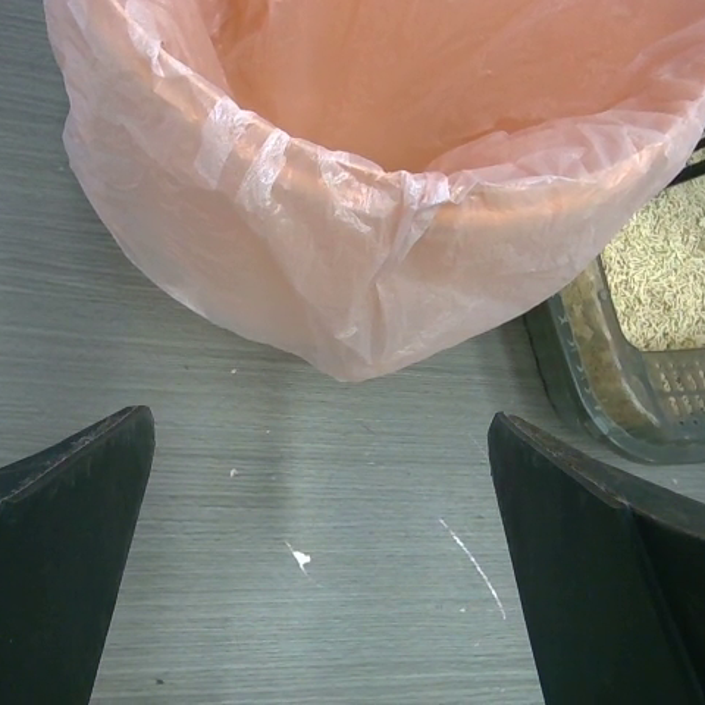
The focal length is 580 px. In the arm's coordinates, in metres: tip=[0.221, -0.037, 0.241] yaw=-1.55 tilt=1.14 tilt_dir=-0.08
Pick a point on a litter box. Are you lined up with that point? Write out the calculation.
Litter box: pixel (704, 404)
Spot straight below the gripper: (249, 467)
Offset right in the image ≈ 0.271 m
Offset up in the image ≈ 0.037 m
Image right, in the arm's axes = (cos(yaw), sin(yaw)) = (cos(-1.55), sin(-1.55)) = (0.021, -1.000)
Image up, in the arm's axes = (-sin(yaw), cos(yaw)) = (1.000, 0.021)
Move = offset right · image right + offset up · image up = 0.271 · (0.021, -1.000) + 0.037 · (1.000, 0.021) = (0.043, -0.270) m
Target = tip + move = (0.221, -0.037) + (0.043, -0.270) = (0.264, -0.307) m
Distance to move = √(0.043² + (-0.270)²) = 0.273 m
Lined up (within 0.02 m)? 0.273 ≥ 0.02, so no
